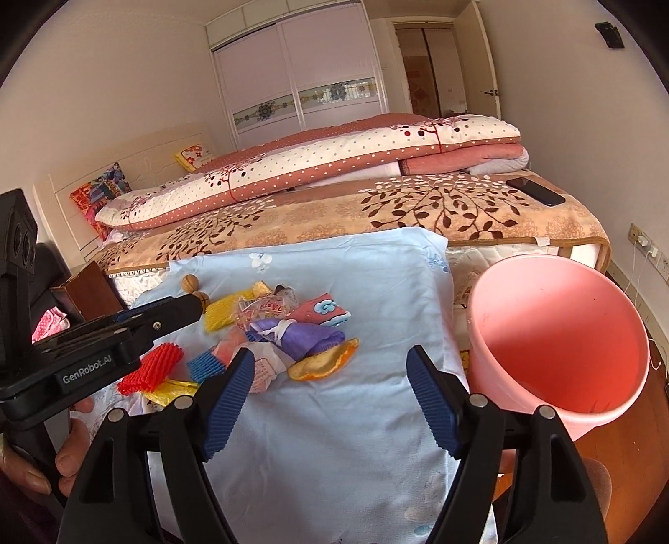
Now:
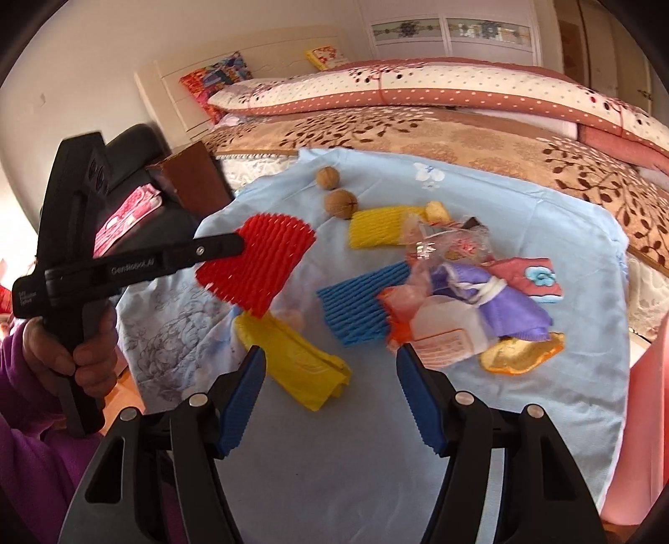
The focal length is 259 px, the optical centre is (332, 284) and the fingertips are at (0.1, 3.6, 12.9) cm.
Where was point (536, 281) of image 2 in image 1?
[322, 311]
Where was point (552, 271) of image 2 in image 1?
[332, 300]
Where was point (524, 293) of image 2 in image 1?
[314, 323]
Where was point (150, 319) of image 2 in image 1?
[88, 414]
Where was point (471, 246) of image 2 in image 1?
[278, 305]
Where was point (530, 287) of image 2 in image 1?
[319, 317]
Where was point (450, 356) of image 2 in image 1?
[262, 378]
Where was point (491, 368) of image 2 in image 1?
[299, 378]
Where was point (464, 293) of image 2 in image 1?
[267, 337]
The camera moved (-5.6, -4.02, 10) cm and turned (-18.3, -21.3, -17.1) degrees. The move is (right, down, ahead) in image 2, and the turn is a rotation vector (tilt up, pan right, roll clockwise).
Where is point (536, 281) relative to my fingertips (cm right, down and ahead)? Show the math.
Match in image 1: (322, 311)
Lens distortion: too large to triangulate
Depth ≈ 13.9 cm
Right of the camera ≈ 14.3 cm
Down from the camera ≈ -0.2 cm
Offset = (right, down, depth) - fingertips = (14.3, -0.2, 13.9) - (0.1, 3.6, 12.9) = (14.2, -3.8, 1.0) cm
Between the fingers? no
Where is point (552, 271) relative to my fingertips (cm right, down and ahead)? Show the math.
Match in image 1: (332, 300)
Lens distortion: too large to triangulate
Depth ≈ 13.3 cm
Right of the camera ≈ 15.6 cm
Down from the camera ≈ -0.9 cm
Offset = (right, down, depth) - fingertips = (15.6, -0.9, 13.3) - (0.1, 3.6, 12.9) = (15.5, -4.5, 0.4) cm
Between the fingers? no
